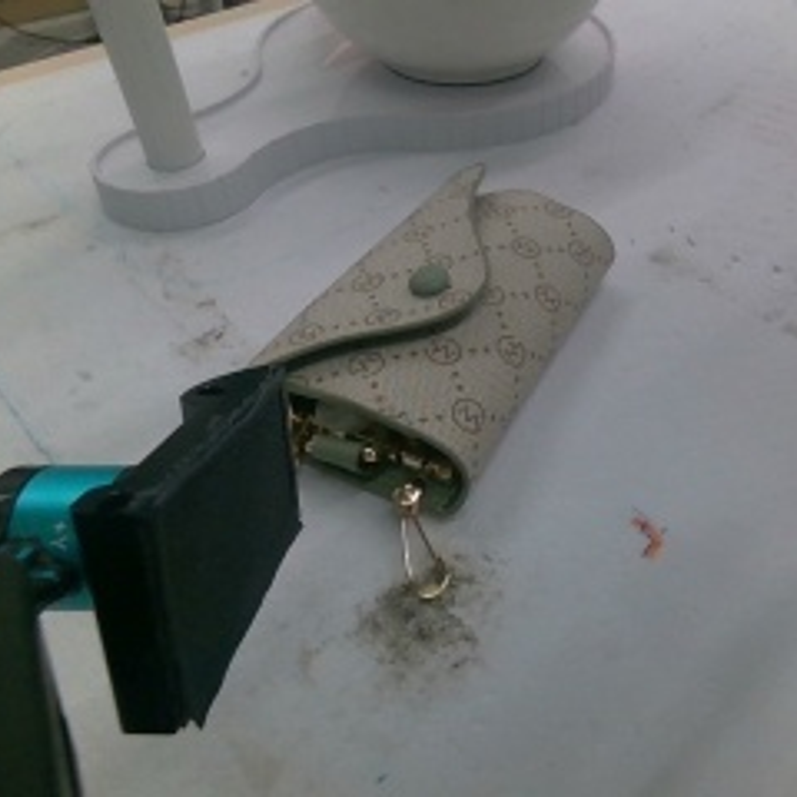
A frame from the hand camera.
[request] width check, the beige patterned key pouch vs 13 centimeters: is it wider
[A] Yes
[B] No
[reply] B
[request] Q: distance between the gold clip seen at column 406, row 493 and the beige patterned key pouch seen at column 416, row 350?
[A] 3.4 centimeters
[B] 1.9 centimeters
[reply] A
